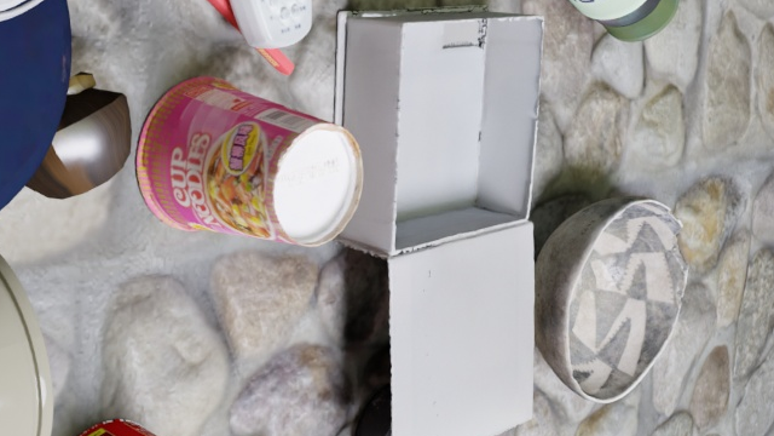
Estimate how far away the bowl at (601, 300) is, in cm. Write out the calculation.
Opposite edges: (610, 198), (610, 403)
Physical span ≈ 17.5 cm
Span in pixels = 403 - 198 = 205 px
Focal length ≈ 1110 px
Distance = focal length * physical span / span in pixels = 1110 * 17.5 / 205 = 94.8 cm
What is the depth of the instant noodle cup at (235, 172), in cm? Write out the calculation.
Opposite edges: (135, 162), (362, 162)
Physical span ≈ 13.3 cm
Span in pixels = 362 - 135 = 227 px
Distance = focal length * physical span / span in pixels = 1110 * 13.3 / 227 = 65.0 cm
